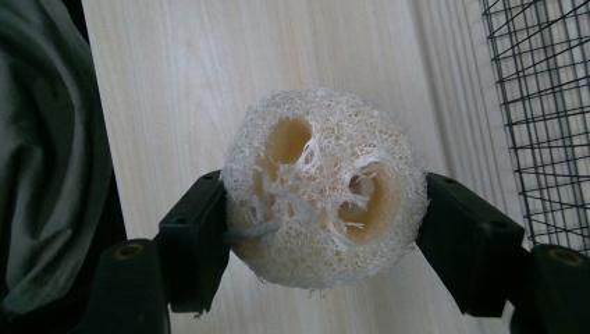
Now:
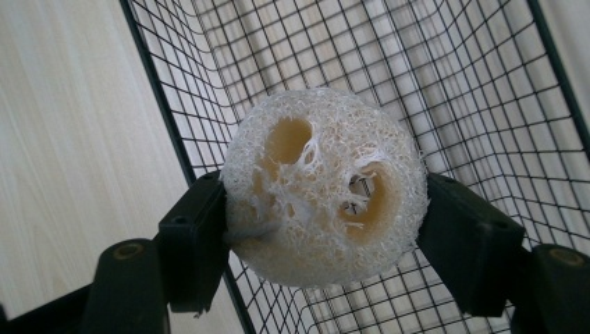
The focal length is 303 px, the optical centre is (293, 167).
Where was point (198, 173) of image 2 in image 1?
[421, 69]
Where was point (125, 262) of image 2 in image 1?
on the gripper
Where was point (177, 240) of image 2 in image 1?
on the gripper
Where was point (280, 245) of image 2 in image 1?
moved
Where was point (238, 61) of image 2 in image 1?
out of view
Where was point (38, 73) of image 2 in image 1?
out of view
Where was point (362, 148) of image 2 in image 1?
moved
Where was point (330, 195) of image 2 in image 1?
moved
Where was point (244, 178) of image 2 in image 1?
moved
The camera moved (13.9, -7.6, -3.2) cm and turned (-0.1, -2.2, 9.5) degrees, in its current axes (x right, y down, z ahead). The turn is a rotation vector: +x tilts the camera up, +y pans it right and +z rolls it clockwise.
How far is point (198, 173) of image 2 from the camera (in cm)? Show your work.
Same point in image 1: (421, 69)
Lens distortion: small
With the camera's turn undone = (421, 69) rotated by (0.1, 2.2, -9.5) degrees = (417, 46)
Disparity in x = 417 - 198 = 219 px
Pixels from centre = 417 - 293 = 124 px
Depth = (focal length · move right - pixels from centre · move ahead) / disparity = (303 · 13.9 - 124 · (-3.2)) / 219 = (4211.7 - (-396.8)) / 219 = 4608.5 / 219 = 21.0 cm
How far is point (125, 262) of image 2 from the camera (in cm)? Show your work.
Same point in image 1: it moves with the camera, so can't triangulate
Depth by eye ≈ 6.0 cm
